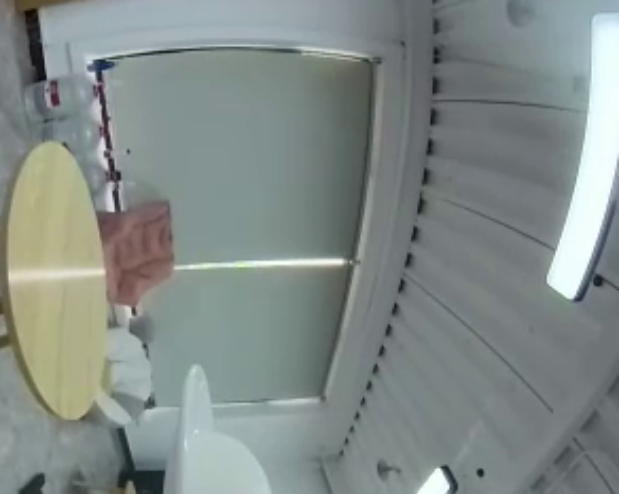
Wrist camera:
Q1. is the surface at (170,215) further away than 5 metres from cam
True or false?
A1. false

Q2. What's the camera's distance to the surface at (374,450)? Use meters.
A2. approximately 3.2 metres

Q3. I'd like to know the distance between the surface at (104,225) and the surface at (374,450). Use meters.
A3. approximately 3.4 metres

